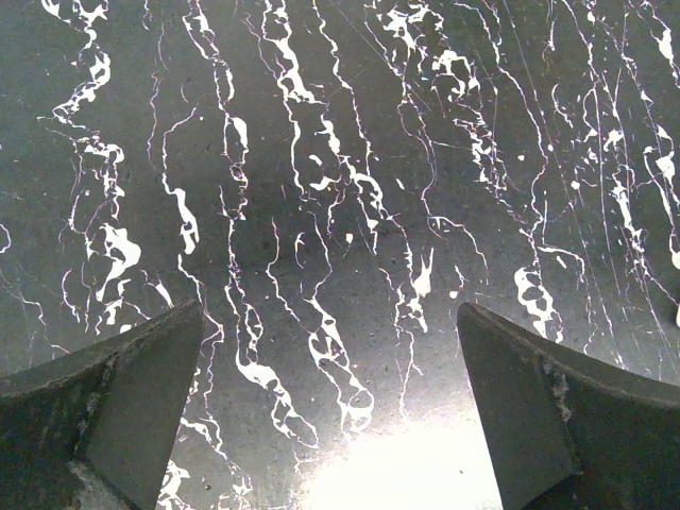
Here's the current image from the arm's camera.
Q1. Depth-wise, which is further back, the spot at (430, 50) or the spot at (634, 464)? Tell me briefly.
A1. The spot at (430, 50).

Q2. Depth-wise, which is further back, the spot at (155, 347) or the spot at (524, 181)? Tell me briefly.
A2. The spot at (524, 181).

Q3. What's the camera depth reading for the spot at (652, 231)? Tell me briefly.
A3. 13.1in from the camera.

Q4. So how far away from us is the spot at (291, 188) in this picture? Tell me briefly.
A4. Roughly 12.9in from the viewpoint.

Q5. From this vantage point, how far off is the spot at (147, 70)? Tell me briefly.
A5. Around 13.3in.

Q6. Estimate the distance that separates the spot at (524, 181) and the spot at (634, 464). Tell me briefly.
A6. ~12.1in

